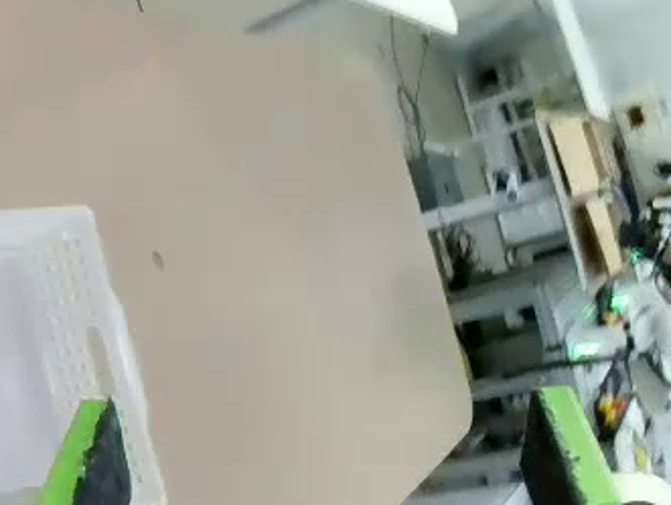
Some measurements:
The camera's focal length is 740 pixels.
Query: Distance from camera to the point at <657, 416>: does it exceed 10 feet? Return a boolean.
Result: false
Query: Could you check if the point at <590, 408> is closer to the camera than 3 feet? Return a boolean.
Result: false
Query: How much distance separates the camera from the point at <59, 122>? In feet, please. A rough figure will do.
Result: around 2 feet
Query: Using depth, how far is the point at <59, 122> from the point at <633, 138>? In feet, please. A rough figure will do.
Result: around 15 feet
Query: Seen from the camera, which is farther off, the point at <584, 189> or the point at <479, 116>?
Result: the point at <479, 116>
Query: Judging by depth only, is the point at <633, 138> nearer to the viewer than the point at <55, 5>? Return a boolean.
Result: false
